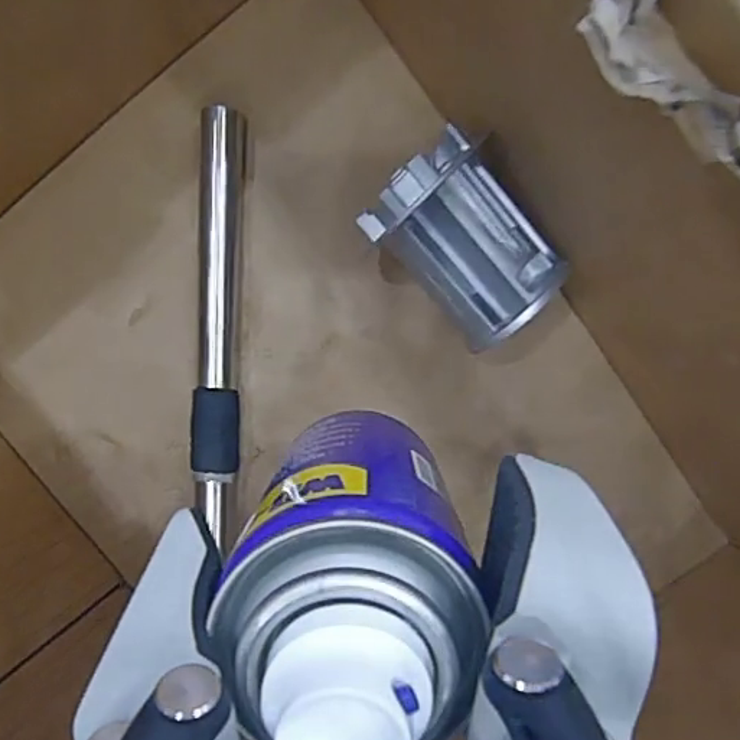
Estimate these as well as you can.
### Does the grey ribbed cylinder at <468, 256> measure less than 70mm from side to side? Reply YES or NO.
YES

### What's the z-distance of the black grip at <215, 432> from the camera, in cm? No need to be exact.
I'd say 27cm.

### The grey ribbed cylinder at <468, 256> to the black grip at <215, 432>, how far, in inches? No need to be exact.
Just about 5in.

